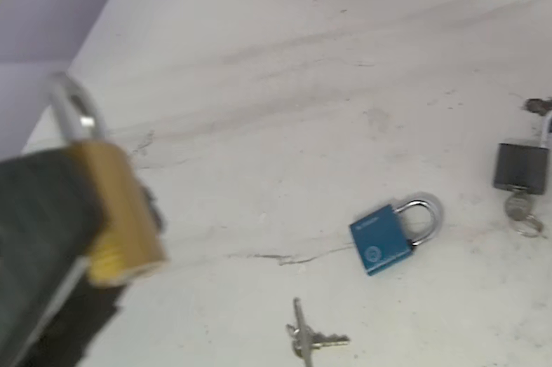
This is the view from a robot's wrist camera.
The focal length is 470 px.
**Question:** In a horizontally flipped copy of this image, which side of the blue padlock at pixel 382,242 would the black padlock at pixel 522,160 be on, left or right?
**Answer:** left

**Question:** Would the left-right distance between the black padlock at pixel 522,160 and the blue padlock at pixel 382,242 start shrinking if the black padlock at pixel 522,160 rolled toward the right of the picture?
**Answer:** no

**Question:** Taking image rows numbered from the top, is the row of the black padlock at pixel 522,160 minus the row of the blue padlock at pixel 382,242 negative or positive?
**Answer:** negative

